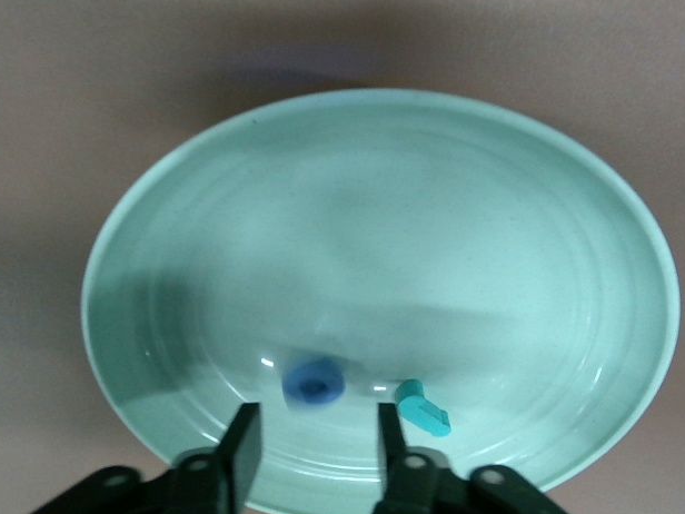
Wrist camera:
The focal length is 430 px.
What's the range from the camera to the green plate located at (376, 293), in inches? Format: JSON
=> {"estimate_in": 6.2}
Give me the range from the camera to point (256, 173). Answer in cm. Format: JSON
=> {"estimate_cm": 12.9}
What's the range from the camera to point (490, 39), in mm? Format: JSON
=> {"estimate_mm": 117}
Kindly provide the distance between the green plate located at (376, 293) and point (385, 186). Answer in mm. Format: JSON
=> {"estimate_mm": 42}
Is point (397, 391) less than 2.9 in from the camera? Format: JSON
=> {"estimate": false}
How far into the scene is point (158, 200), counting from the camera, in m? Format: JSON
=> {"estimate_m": 0.124}
